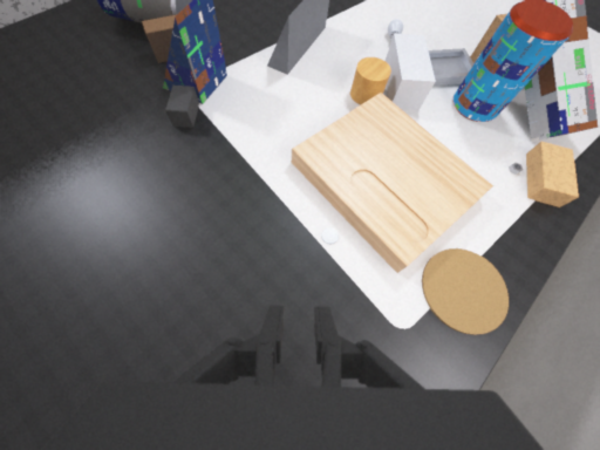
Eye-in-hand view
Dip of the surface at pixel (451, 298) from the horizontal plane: 0 deg
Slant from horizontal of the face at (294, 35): 90 deg
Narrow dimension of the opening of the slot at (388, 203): 3.1 cm
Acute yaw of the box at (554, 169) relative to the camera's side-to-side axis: 73 deg
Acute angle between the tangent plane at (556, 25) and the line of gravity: 90 deg
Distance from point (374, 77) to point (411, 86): 4.9 cm
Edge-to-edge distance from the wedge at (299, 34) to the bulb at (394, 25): 9.7 cm
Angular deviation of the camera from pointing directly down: 24 deg
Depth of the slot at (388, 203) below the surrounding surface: 0.3 cm
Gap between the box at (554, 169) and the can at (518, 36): 6.2 cm
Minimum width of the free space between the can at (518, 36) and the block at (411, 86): 4.9 cm
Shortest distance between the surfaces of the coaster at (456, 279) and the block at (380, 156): 1.2 cm
